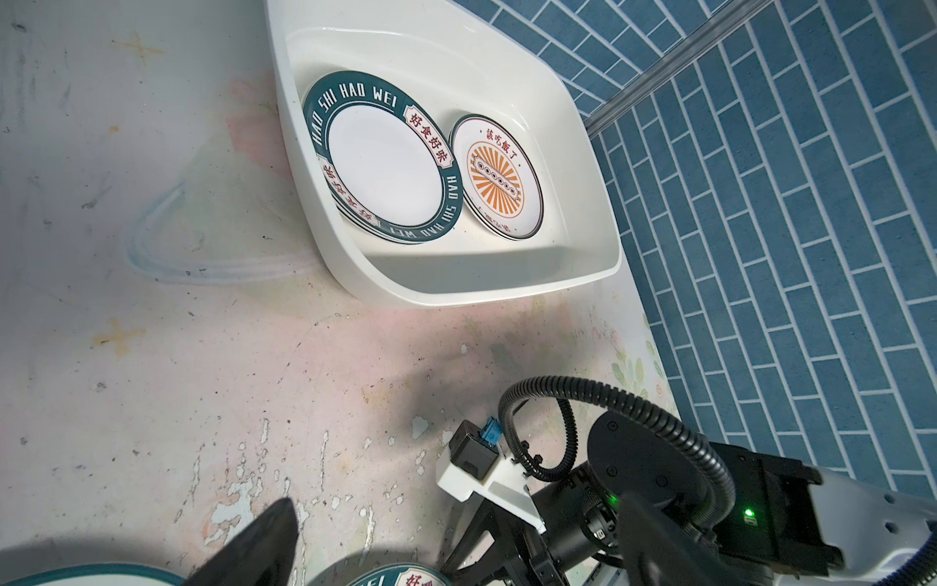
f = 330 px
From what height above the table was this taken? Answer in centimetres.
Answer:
29.2
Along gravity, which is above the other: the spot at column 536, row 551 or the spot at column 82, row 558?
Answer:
spot at column 536, row 551
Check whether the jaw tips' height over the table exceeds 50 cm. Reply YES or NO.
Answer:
NO.
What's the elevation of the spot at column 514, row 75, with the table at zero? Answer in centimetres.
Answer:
6.1
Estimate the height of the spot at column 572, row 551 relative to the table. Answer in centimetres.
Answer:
11.1
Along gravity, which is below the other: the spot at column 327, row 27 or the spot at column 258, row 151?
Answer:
spot at column 258, row 151
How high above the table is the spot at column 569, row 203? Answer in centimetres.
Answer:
3.4
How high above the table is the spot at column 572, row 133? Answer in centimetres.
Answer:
7.5
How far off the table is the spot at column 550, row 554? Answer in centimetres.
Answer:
9.9
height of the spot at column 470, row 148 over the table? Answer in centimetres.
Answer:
2.1
